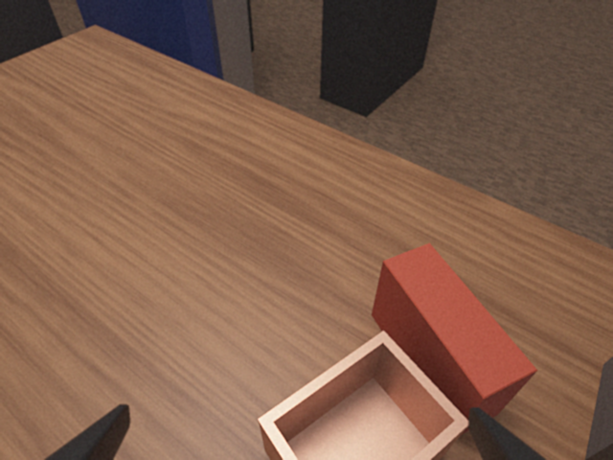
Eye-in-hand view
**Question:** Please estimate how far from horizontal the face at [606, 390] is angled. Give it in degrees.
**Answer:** 90 deg

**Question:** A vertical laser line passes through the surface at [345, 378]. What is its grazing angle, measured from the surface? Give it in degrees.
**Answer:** 0 deg

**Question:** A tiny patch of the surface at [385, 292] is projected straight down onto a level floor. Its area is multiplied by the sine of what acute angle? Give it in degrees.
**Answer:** 0 deg

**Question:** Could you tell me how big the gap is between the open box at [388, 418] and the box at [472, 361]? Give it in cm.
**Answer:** 1.0cm

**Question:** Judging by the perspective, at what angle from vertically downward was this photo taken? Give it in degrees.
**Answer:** 42 deg

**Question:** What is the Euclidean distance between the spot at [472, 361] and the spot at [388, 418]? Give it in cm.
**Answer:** 8.3cm

